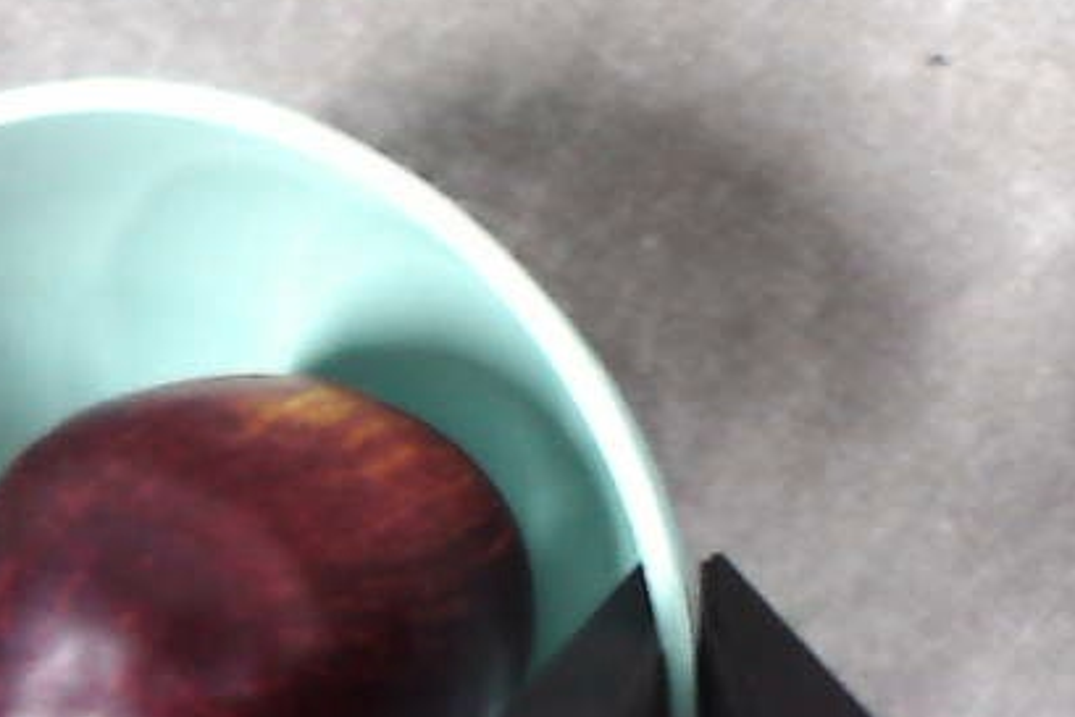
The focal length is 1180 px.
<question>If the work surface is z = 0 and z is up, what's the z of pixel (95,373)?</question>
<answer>Approx. 2.8 centimetres</answer>
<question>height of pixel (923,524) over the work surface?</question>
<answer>Approx. 0.0 centimetres</answer>
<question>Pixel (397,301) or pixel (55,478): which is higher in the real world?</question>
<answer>Pixel (55,478)</answer>
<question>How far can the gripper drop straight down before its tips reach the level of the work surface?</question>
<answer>Approx. 3.5 centimetres</answer>
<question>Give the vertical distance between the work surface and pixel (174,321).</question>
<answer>Approx. 2.8 centimetres</answer>
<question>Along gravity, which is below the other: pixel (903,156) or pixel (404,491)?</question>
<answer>Pixel (903,156)</answer>
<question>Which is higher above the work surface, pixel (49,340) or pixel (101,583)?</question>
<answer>Pixel (101,583)</answer>
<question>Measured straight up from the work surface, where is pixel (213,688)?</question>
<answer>Approx. 6.6 centimetres</answer>
